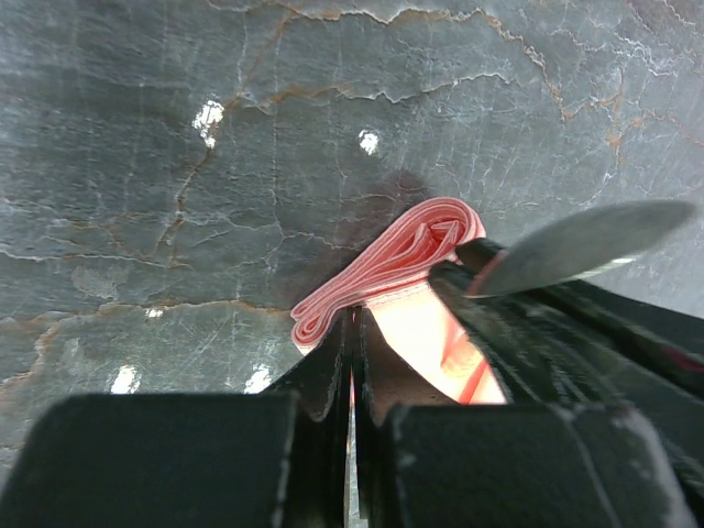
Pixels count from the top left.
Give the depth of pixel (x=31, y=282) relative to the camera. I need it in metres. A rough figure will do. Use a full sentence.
The distance between the lens and pixel (x=31, y=282) is 0.10 metres.

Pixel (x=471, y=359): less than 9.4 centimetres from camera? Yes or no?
No

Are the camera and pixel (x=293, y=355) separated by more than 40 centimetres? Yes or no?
No

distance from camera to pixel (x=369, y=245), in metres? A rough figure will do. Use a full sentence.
Pixel (x=369, y=245) is at a depth of 0.16 metres.

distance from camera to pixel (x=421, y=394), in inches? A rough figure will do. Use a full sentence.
Pixel (x=421, y=394) has a depth from the camera of 3 inches.

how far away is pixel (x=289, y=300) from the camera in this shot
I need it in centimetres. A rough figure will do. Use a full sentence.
The range from the camera to pixel (x=289, y=300) is 15 centimetres.

